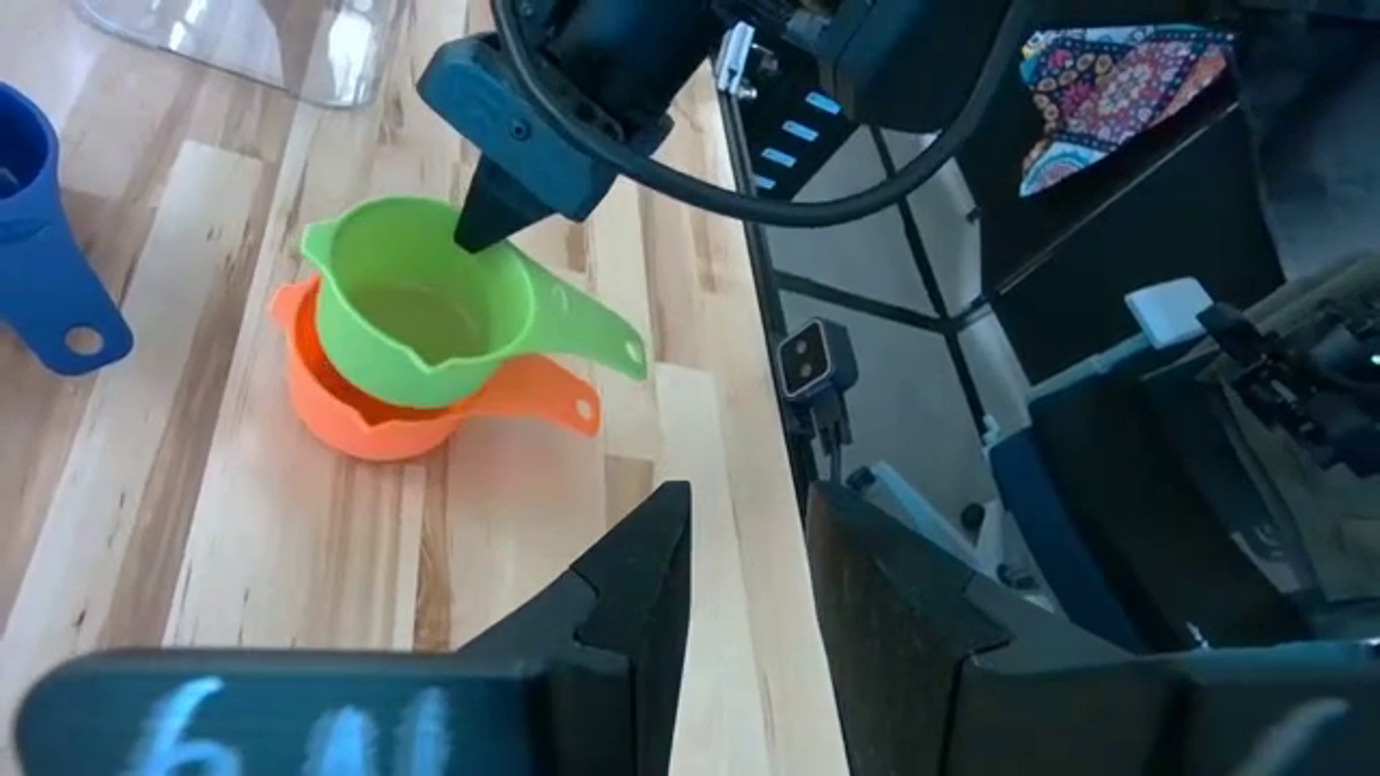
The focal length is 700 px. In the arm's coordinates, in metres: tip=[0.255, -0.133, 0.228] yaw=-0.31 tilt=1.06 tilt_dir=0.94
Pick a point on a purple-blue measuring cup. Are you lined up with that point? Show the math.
Purple-blue measuring cup: pixel (54, 300)
Going straight down, the gripper lands at: (425, 750)
Offset right in the image ~ -0.175 m
Offset up in the image ~ 0.130 m
Image right, in the arm's axes = (cos(yaw), sin(yaw)) = (cos(-0.31), sin(-0.31)) = (0.952, -0.305)
Image up, in the arm's axes = (-sin(yaw), cos(yaw)) = (0.305, 0.952)
Move = offset right * image right + offset up * image up = -0.175 * (0.952, -0.305) + 0.130 * (0.305, 0.952) = (-0.127, 0.177) m
Target = tip + move = (0.255, -0.133) + (-0.127, 0.177) = (0.128, 0.044) m
Length of the move = sqrt((-0.127)**2 + 0.177**2) = 0.218 m
Lined up (within 0.02 m)? 0.218 >= 0.02, so no
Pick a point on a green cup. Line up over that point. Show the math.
Green cup: pixel (434, 311)
Going straight down, the gripper lands at: (425, 750)
Offset right in the image ~ -0.048 m
Offset up in the image ~ 0.160 m
Image right, in the arm's axes = (cos(yaw), sin(yaw)) = (cos(-0.31), sin(-0.31)) = (0.952, -0.305)
Image up, in the arm's axes = (-sin(yaw), cos(yaw)) = (0.305, 0.952)
Move = offset right * image right + offset up * image up = -0.048 * (0.952, -0.305) + 0.160 * (0.305, 0.952) = (0.003, 0.167) m
Target = tip + move = (0.255, -0.133) + (0.003, 0.167) = (0.258, 0.034) m
Length of the move = sqrt(0.003**2 + 0.167**2) = 0.167 m
Lined up to begin with (within 0.02 m)? 0.167 >= 0.02, so no
